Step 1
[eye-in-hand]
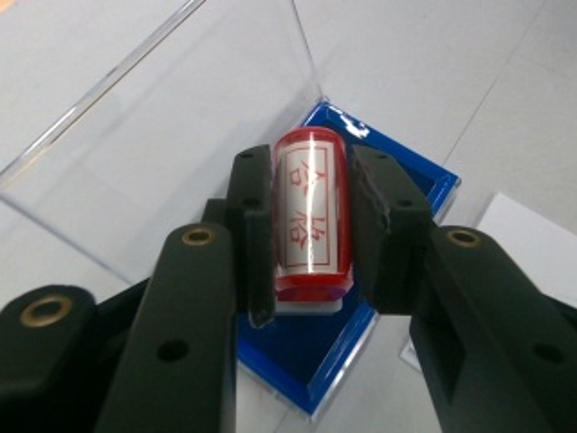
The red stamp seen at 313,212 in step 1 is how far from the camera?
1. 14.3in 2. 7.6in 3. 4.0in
3
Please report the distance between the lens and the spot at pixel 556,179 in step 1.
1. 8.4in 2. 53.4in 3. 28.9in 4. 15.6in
1
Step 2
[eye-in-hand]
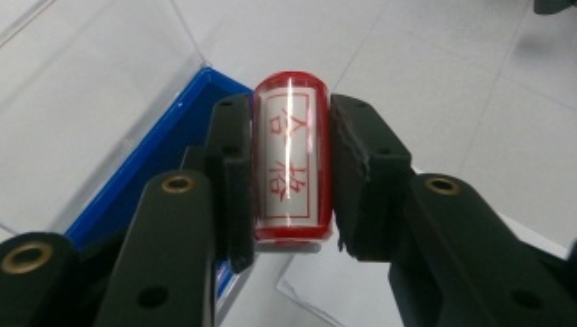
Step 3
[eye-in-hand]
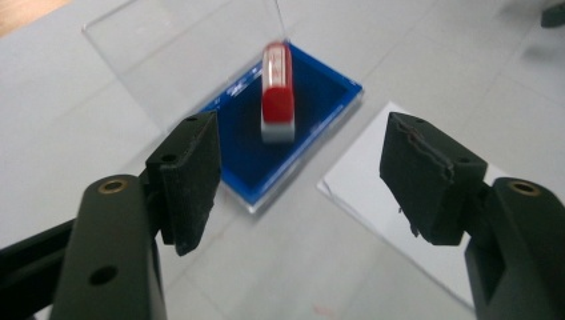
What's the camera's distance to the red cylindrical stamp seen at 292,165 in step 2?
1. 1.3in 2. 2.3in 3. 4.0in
3
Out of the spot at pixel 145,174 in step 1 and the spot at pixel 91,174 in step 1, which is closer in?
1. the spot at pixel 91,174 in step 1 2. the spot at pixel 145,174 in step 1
1
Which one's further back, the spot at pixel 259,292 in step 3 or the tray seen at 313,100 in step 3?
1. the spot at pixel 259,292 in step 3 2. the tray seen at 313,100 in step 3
2
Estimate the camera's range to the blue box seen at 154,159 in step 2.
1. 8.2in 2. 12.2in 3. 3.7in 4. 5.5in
1
